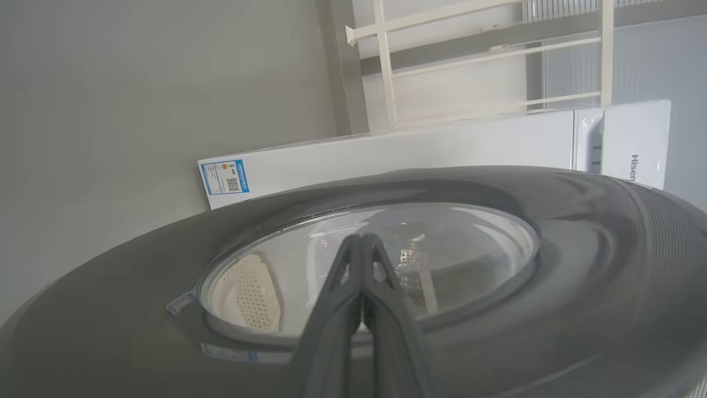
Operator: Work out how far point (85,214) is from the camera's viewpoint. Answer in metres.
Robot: It's about 0.442 metres away.
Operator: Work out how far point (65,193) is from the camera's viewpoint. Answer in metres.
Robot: It's about 0.420 metres away.
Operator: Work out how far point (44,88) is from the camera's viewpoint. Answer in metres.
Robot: It's about 0.398 metres away.
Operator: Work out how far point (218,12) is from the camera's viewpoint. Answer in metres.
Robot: It's about 0.658 metres away.
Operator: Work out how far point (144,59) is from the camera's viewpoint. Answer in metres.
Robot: It's about 0.520 metres away.
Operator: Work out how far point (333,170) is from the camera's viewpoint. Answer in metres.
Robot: It's about 0.517 metres away.
